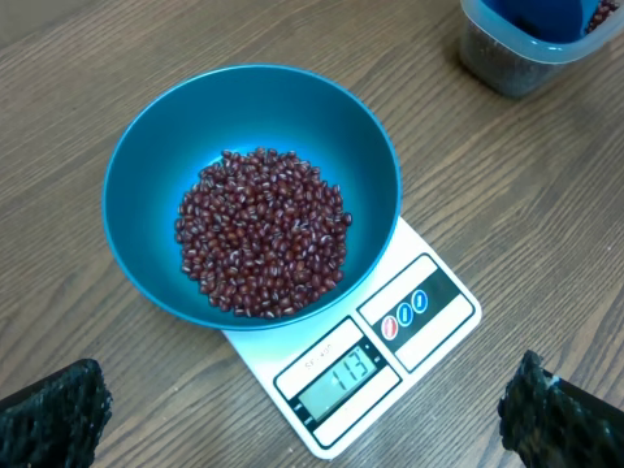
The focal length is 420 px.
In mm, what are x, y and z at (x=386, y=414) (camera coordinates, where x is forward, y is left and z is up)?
(283, -50, -121)

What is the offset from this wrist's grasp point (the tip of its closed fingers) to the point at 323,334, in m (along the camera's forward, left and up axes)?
(0.188, -0.008, -0.034)

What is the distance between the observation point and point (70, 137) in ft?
1.22

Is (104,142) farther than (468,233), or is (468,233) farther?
(104,142)

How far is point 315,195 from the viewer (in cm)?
29.3

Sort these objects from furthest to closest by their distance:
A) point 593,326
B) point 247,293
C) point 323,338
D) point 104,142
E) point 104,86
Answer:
1. point 104,86
2. point 104,142
3. point 593,326
4. point 323,338
5. point 247,293

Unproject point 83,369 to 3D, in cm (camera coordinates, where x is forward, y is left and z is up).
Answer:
(8.8, 4.8, -2.8)

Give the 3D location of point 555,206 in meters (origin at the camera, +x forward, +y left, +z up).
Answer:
(0.345, -0.201, 0.023)

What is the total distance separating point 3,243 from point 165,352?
0.535 feet

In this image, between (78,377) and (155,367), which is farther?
(155,367)

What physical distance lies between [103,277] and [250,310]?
0.14 metres

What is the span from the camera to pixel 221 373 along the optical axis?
0.29m

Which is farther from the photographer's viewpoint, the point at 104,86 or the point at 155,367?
the point at 104,86

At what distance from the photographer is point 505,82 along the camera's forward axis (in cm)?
36.9

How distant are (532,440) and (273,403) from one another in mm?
222

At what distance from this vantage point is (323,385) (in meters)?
0.27

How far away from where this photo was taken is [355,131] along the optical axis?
0.27m

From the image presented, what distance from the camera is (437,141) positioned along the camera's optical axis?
36.9 cm

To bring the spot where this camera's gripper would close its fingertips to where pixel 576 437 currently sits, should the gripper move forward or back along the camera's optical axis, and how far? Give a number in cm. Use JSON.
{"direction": "back", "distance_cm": 2.1}

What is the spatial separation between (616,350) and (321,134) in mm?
262

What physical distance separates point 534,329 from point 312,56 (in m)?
0.31

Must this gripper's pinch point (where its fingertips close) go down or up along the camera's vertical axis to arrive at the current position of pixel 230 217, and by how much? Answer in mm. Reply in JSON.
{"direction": "up", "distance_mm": 45}

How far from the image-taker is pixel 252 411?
28.3 centimetres

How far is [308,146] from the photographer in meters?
0.30

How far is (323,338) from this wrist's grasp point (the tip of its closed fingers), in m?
0.19

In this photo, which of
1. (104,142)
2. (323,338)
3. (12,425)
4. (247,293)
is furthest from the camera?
(104,142)

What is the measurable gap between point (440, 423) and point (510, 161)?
22.2 cm
